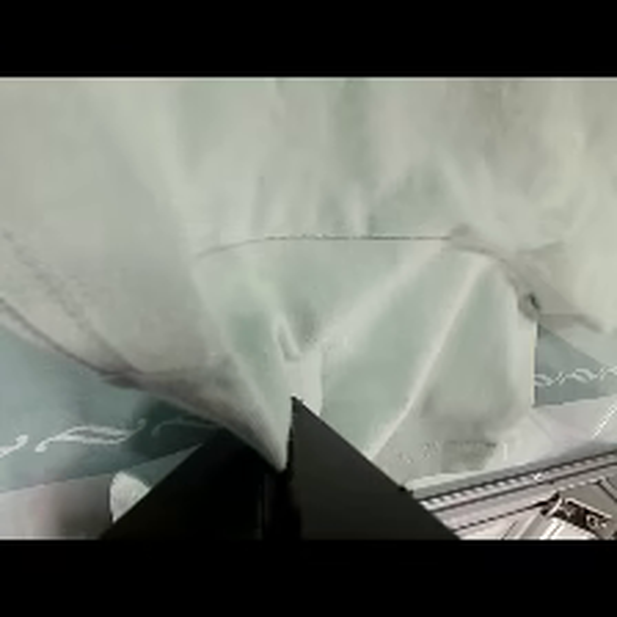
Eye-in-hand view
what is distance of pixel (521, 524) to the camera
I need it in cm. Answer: 41.8 cm
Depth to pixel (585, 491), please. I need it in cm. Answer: 41.6 cm
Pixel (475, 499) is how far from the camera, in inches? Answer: 14.3 in
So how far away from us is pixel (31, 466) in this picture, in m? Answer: 0.195 m
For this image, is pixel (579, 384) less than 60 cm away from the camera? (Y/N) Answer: Y
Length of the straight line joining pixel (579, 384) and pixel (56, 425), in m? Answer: 0.257 m
